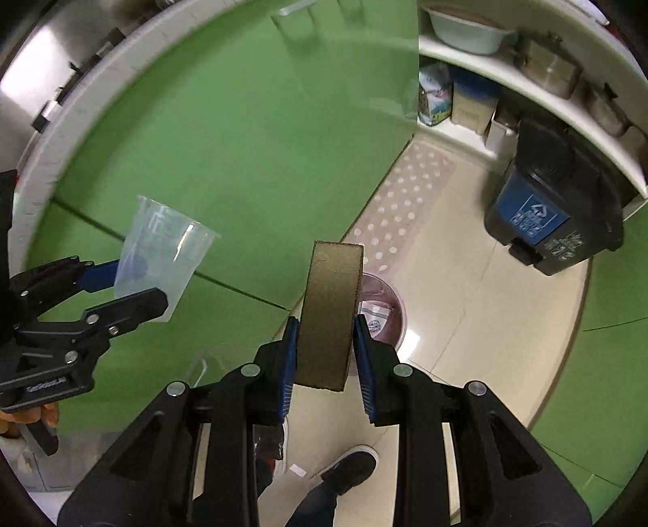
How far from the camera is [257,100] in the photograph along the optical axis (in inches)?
10.38

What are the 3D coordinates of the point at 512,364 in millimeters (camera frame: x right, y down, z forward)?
(614, 326, 588)

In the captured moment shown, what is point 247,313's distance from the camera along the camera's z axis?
0.543 meters

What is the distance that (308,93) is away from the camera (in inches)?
12.84

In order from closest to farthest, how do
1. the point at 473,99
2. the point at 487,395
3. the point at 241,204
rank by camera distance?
1. the point at 487,395
2. the point at 241,204
3. the point at 473,99

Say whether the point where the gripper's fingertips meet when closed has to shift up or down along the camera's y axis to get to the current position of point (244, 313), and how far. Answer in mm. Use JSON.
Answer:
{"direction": "down", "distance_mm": 73}

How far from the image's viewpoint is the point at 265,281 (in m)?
0.542

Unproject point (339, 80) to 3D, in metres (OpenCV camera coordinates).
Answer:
(0.029, -0.328, 0.359)

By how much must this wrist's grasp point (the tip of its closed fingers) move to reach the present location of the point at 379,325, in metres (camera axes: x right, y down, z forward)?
(0.146, 0.123, 0.500)

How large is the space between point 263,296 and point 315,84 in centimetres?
45.7

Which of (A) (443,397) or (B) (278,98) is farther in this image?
(B) (278,98)

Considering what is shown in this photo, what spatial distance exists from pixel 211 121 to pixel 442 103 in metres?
0.862

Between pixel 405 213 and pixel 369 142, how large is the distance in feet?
1.053

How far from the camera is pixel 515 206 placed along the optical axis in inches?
20.79

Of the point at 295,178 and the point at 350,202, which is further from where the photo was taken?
the point at 350,202

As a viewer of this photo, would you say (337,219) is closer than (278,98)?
No

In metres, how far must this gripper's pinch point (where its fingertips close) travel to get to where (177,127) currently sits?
0.247

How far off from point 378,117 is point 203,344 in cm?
67.7

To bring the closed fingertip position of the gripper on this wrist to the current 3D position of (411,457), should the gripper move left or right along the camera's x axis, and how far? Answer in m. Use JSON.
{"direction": "right", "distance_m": 0.021}

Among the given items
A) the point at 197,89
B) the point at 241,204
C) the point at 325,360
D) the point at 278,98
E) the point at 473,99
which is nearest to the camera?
the point at 325,360

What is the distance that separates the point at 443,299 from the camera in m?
0.719

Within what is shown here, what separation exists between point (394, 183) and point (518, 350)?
0.743 meters

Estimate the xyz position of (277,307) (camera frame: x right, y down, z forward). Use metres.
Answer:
(-0.126, 0.118, 0.666)

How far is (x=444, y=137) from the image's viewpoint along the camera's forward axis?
815 millimetres

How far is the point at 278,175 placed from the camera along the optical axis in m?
0.390

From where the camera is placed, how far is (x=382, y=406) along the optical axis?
6.8 centimetres

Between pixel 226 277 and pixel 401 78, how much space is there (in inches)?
26.91
